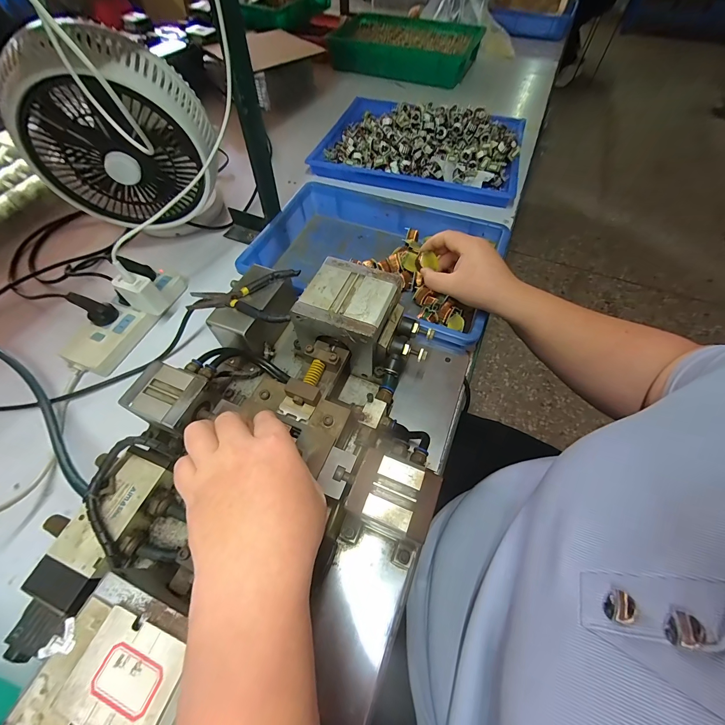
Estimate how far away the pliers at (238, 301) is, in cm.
37.7
